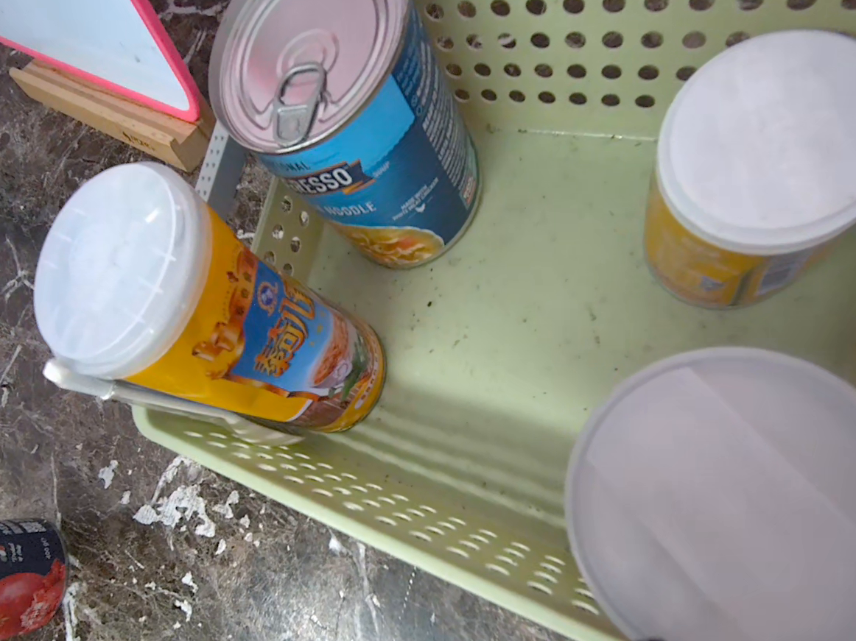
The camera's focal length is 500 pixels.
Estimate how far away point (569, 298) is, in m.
0.243
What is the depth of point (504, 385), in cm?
24.9
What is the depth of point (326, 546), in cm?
27.4
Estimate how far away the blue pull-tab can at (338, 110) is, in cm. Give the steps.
Actual size: about 8.0 cm
Edge pixels: (245, 147), (440, 71)
Apparent size = sqrt((440 - 245)^2 + (147 - 71)^2) = 209 px
Distance from the camera = focal length * actual size / apparent size = 500 * 8.0 / 209 = 19.1 cm
